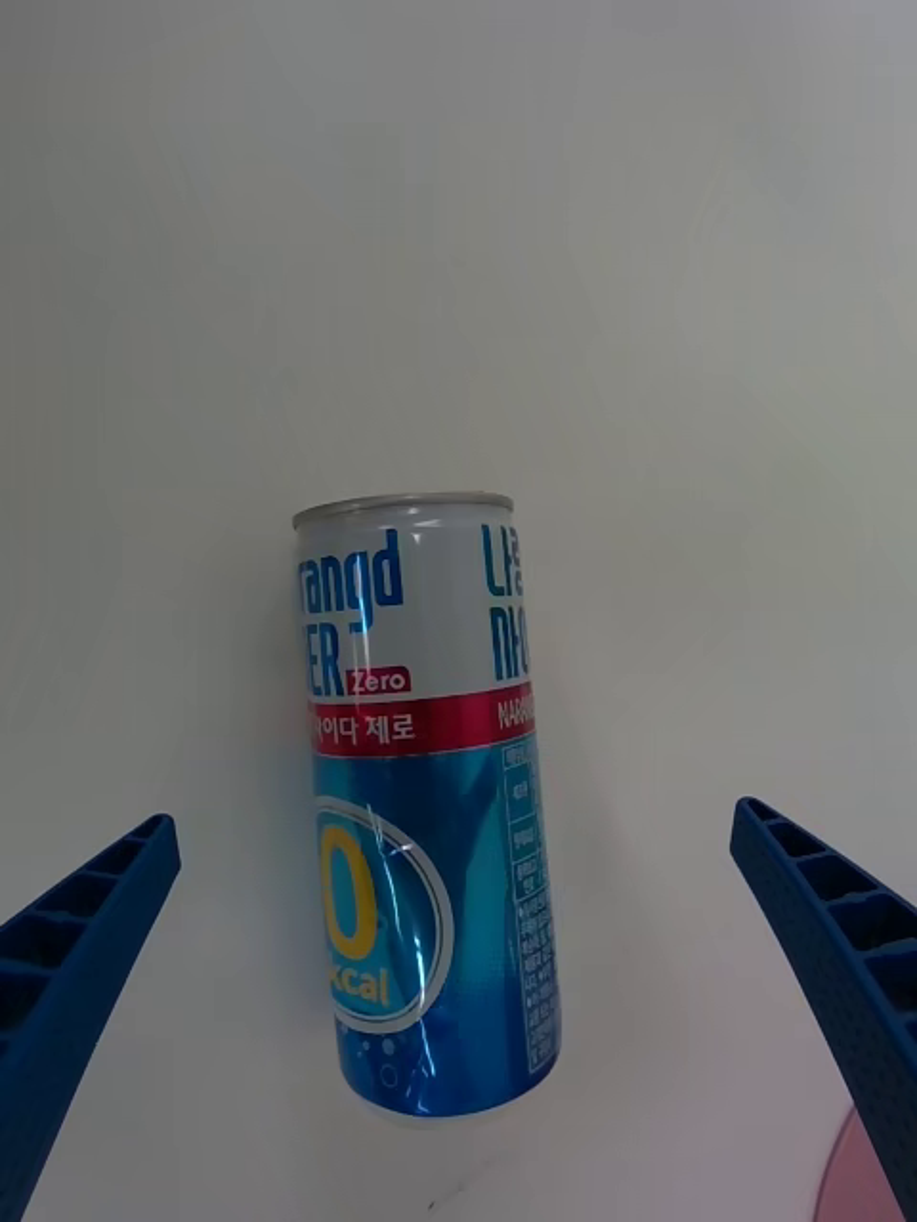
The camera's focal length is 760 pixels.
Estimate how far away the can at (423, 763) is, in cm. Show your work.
Real size ≈ 12.8 cm
Edge pixels: (400, 495), (455, 1115)
Apparent size = √((455 - 400)² + (1115 - 495)²) = 622 px
Distance = focal length × real size / apparent size = 760 × 12.8 / 622 = 15.6 cm
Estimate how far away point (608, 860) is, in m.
0.23
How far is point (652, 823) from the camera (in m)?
0.23
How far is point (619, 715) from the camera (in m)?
0.23
